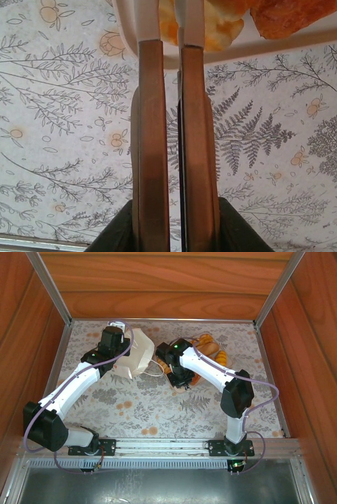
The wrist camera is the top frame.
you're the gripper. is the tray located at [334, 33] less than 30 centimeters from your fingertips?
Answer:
Yes.
